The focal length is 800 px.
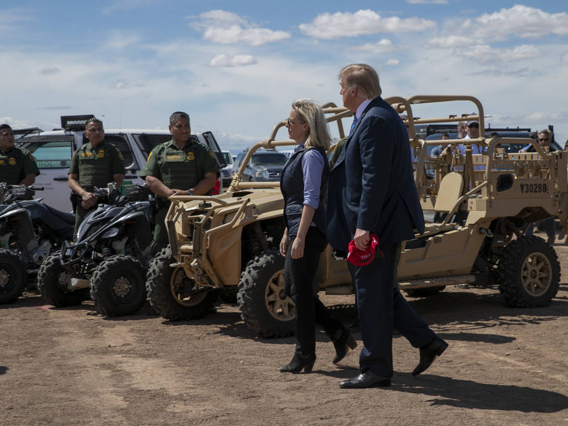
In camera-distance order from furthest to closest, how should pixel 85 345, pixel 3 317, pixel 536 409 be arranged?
pixel 3 317
pixel 85 345
pixel 536 409

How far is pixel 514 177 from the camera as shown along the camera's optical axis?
7.72 metres

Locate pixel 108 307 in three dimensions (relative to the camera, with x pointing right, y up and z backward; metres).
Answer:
(-1.61, -0.86, -7.35)

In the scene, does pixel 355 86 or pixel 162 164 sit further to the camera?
pixel 162 164

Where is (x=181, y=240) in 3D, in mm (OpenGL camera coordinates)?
(-855, -225, -6667)

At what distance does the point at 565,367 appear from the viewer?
535 centimetres

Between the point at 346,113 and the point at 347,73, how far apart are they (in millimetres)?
2946

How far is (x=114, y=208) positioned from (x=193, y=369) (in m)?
2.93

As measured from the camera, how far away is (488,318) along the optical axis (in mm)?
7227

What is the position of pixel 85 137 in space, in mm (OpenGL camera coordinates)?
(-2887, 1094, -11661)

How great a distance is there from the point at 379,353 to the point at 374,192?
3.11 ft

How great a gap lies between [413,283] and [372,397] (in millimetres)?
2567

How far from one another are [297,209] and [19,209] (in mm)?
4628

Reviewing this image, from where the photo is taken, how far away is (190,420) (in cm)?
419

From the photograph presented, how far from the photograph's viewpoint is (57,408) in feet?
14.5

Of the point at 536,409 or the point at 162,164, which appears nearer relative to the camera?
the point at 536,409

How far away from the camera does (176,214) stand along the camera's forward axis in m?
6.67

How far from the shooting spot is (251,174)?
2627 cm

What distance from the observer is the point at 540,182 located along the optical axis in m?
7.93

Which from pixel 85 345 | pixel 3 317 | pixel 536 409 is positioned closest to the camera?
pixel 536 409

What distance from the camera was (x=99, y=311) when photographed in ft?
25.2

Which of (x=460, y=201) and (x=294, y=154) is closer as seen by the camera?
(x=294, y=154)

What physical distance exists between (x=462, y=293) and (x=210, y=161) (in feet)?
10.6
